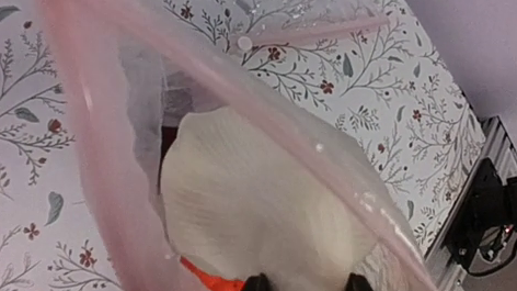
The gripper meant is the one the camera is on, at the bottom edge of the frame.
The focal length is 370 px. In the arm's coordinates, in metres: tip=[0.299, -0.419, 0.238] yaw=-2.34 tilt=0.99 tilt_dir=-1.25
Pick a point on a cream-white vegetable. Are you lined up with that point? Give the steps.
Cream-white vegetable: at (254, 204)
Going straight down, the gripper lands at: (306, 290)
Error right in the image ≈ -0.007 m
Error up in the image ≈ 0.025 m
Image right, in the arm's axes = (cos(yaw), sin(yaw)) = (cos(-2.34), sin(-2.34)) = (-0.696, -0.718)
Image up, in the arm's axes = (-sin(yaw), cos(yaw)) = (0.718, -0.696)
Move = error right · image right + error up · image up = -0.007 · (-0.696, -0.718) + 0.025 · (0.718, -0.696) = (0.023, -0.012) m
New position = tip + move = (0.299, -0.419) + (0.023, -0.012) = (0.322, -0.431) m
Distance to move = √(0.023² + (-0.012)²) = 0.026 m
Lined up (within 0.02 m)? 0.026 ≥ 0.02, so no
